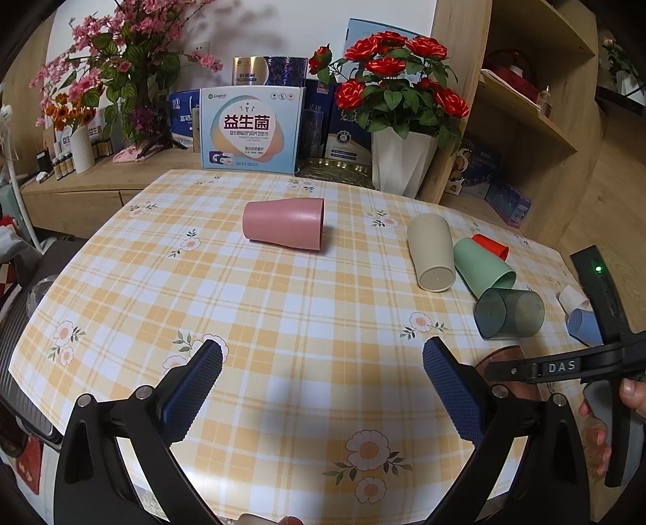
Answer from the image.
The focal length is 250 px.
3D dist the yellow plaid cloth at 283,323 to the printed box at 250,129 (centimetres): 52
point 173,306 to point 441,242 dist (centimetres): 35
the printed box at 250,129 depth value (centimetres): 54
